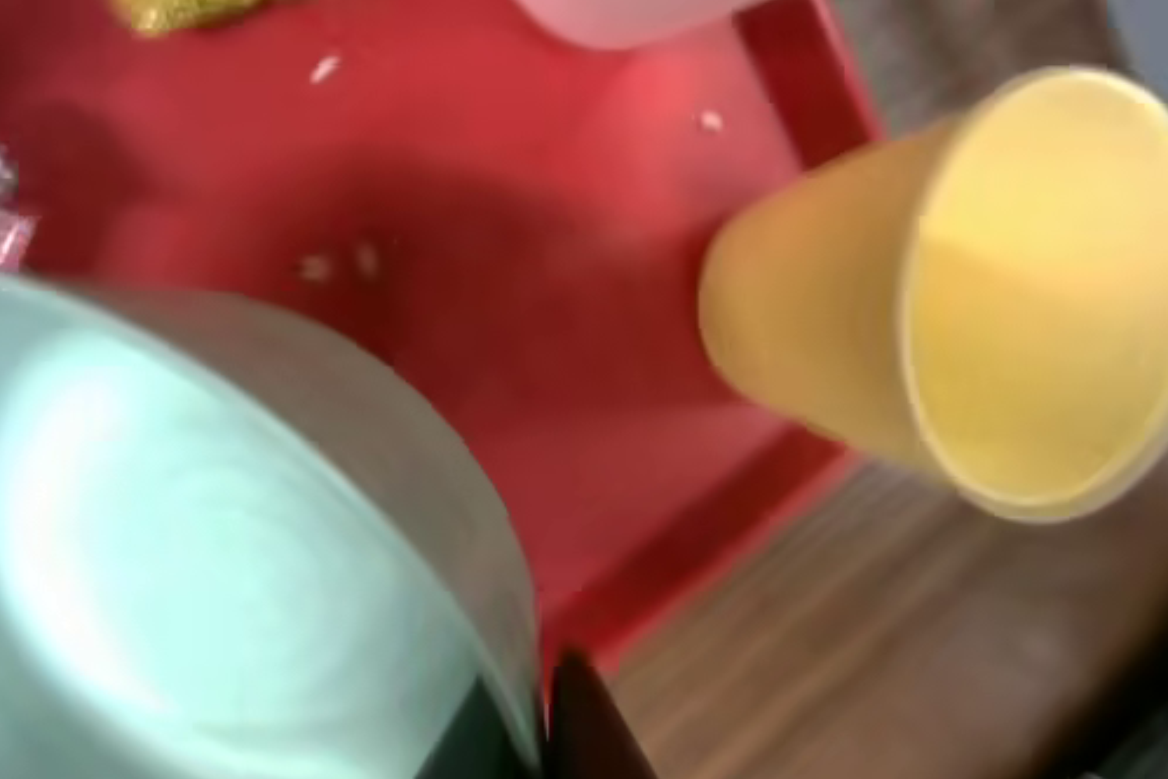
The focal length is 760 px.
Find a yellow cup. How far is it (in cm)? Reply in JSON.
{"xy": [1014, 296], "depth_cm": 16.4}
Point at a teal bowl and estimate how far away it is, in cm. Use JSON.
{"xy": [146, 576], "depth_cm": 10.5}
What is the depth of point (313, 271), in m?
0.17
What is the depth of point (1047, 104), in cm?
12.6
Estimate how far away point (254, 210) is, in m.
0.17
